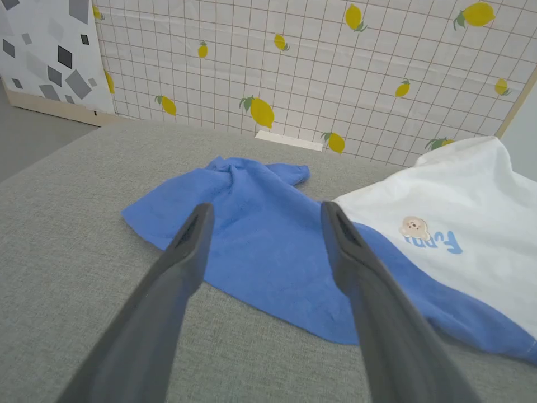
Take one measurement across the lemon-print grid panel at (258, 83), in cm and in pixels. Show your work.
Physical span ≈ 125.3 cm
Opposite edges: (113, 83), (526, 83)
Span in pixels = 526 − 113 = 413 px
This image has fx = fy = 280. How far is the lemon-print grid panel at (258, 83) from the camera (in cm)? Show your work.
Depth = focal length × physical span ÷ span in pixels = 280 × 125.3 ÷ 413 = 84.9 cm
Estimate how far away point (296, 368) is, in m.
0.157
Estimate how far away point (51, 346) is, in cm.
15.5
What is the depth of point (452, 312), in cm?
18.9
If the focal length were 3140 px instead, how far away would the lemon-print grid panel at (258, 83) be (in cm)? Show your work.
Depth = focal length × physical span ÷ span in pixels = 3140 × 125.3 ÷ 413 = 952.6 cm
